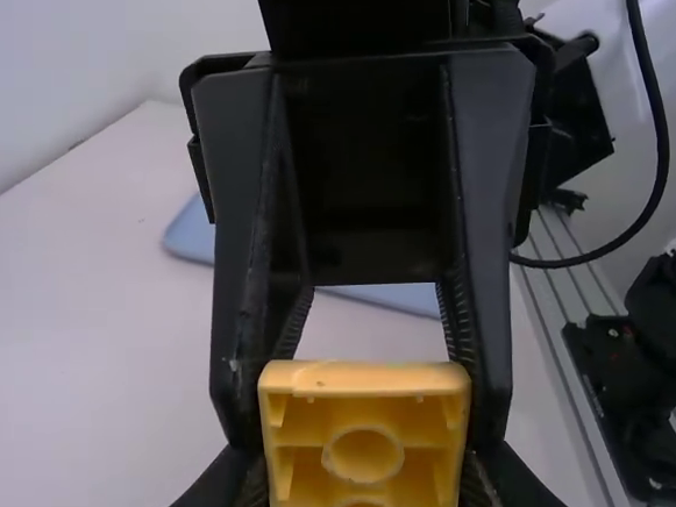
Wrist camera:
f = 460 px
### From where this photo was taken, how far away is point (237, 183)?
~0.086 metres

### What's the depth to the yellow block located at (365, 451)?
~0.073 metres

### between point (312, 65) and point (177, 271) which is further from camera
point (177, 271)

### How far away does point (481, 258) sit from the point where this was shot?
~0.071 metres

### Please tell me the depth of point (154, 299) as seen from the camera.
~0.470 metres

